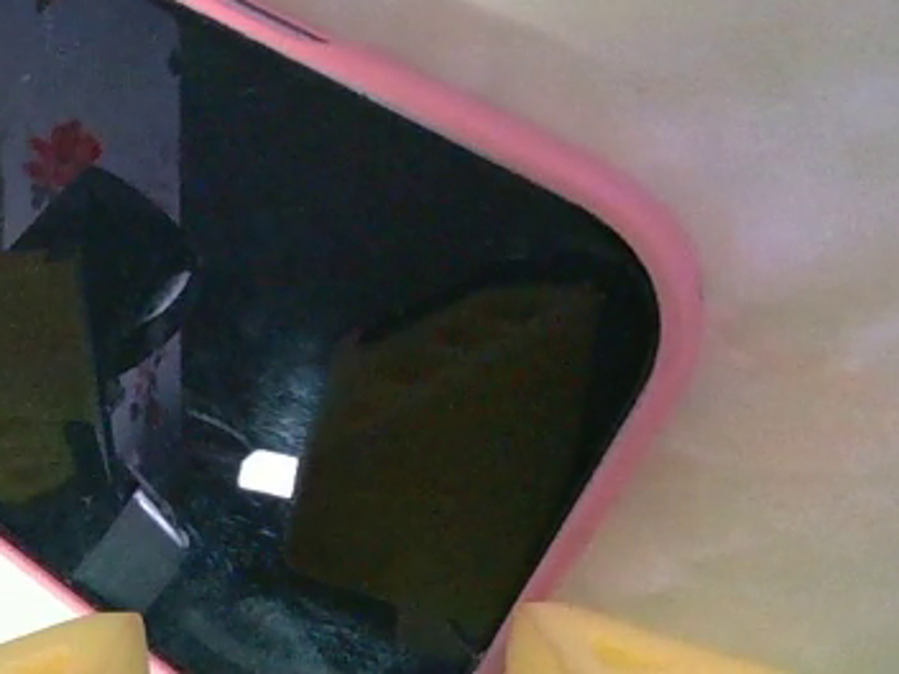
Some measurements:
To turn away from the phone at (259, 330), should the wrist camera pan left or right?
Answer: right
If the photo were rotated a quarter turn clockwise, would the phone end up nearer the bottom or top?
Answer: top
